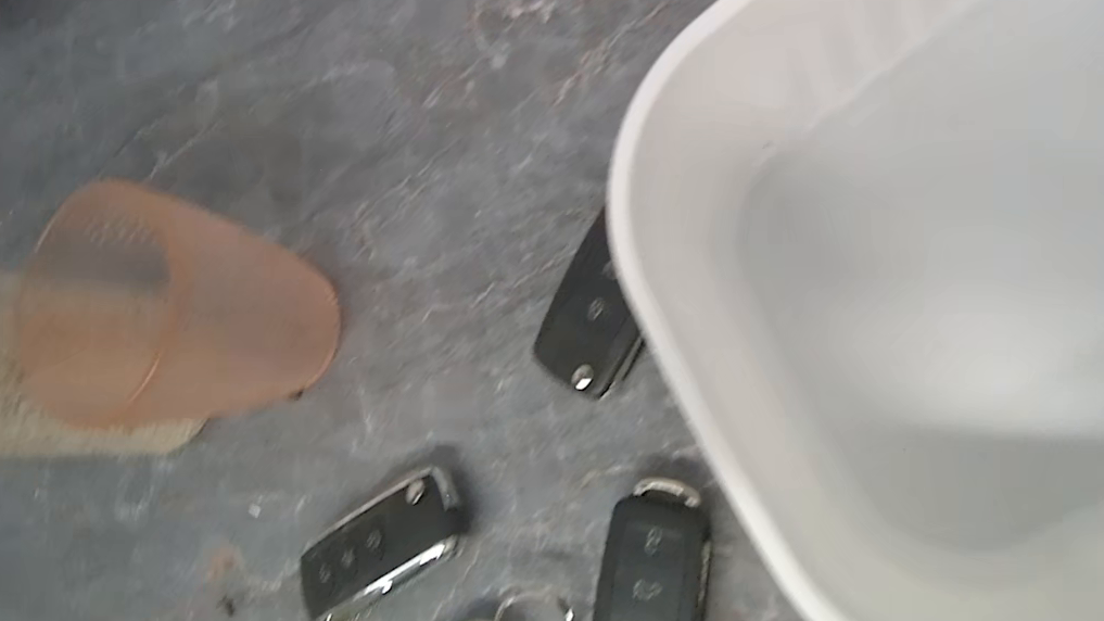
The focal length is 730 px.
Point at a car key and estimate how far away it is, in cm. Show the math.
Position in the image: (655, 560)
Endpoints: (595, 596), (703, 614)
Apparent size = √((703 − 595)² + (614 − 596)²) = 109 px
Actual size ≈ 3.4 cm
Depth = focal length × actual size ÷ apparent size = 730 × 3.4 ÷ 109 = 22.8 cm
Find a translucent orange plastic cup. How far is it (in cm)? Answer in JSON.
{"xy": [169, 316], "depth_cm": 21.7}
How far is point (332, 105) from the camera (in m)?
0.31
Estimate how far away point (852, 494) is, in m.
0.22
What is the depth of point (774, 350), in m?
0.23
